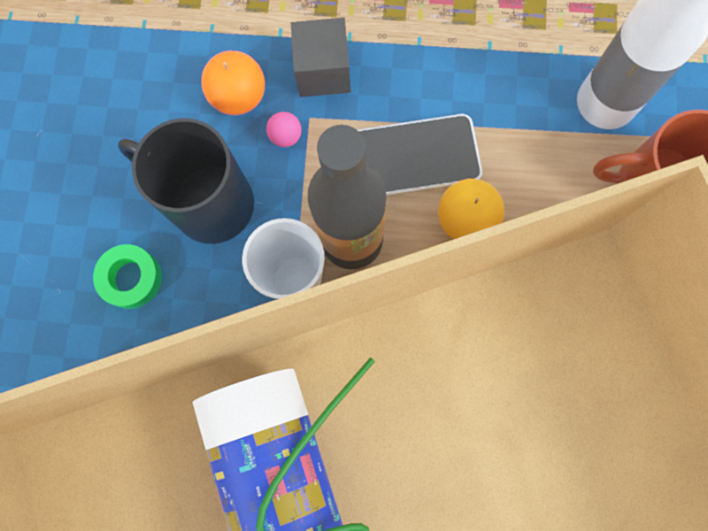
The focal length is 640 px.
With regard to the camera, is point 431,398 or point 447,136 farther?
point 447,136

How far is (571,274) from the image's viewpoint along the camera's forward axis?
0.602 metres

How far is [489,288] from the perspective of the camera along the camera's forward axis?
601 millimetres

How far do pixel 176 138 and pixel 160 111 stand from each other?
11.3 centimetres

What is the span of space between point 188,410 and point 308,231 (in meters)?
0.207

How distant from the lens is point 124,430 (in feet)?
1.914

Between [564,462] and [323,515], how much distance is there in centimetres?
22.4

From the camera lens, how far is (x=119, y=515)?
22.37 inches

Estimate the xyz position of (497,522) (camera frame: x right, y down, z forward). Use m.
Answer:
(0.126, 0.225, 0.559)

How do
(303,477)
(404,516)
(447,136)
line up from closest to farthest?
1. (303,477)
2. (404,516)
3. (447,136)

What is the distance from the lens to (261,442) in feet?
1.607

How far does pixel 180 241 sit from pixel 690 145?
496mm

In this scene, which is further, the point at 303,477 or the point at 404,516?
the point at 404,516

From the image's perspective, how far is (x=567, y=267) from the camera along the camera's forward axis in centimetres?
60.3

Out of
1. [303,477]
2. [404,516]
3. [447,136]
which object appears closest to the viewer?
[303,477]

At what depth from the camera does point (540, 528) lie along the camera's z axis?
55.7cm

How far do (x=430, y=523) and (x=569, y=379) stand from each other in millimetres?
180

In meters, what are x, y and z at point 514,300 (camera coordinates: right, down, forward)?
(0.151, 0.033, 0.598)

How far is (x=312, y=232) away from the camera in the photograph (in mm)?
522

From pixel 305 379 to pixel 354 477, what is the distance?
3.84 inches

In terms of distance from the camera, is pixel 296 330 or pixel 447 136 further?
pixel 447 136

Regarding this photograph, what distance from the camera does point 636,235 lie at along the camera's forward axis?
0.565m

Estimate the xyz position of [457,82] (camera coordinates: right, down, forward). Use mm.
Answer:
(105, -186, 649)
